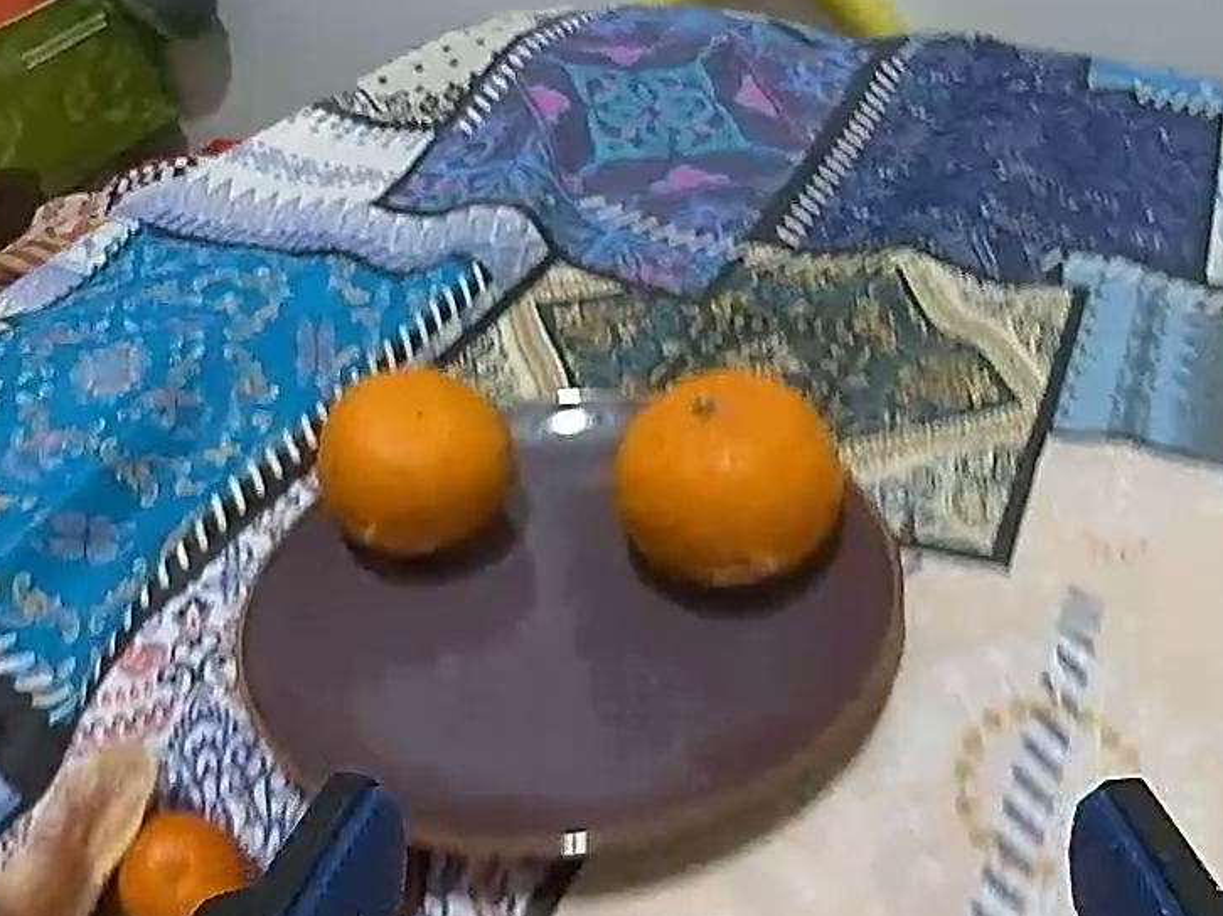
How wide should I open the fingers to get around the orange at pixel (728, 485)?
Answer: 6cm
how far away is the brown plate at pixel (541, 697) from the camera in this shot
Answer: 29cm
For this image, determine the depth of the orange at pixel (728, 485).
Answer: 29cm
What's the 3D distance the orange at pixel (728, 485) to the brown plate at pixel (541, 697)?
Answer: 8cm
